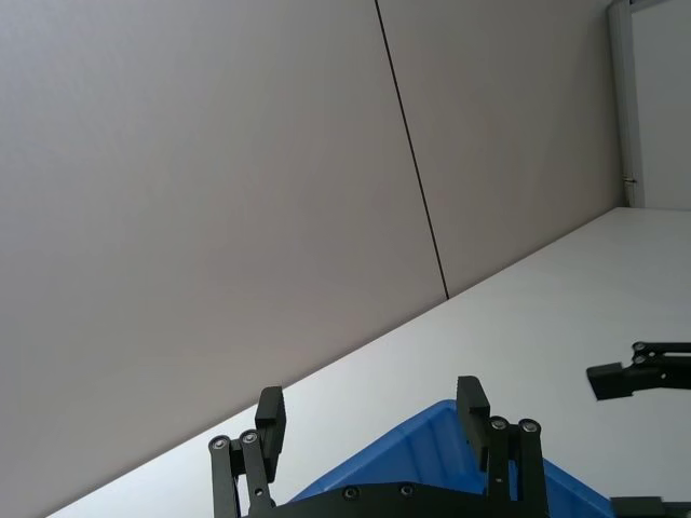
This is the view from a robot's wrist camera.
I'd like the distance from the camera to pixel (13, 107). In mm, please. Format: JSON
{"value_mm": 403}

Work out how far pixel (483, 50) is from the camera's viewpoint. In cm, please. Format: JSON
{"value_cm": 62.3}

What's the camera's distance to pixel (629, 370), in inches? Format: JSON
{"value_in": 9.0}

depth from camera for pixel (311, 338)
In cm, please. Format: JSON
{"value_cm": 58.4}

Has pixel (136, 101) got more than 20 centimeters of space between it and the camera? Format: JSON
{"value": true}

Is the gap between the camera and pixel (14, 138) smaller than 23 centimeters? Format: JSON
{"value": false}

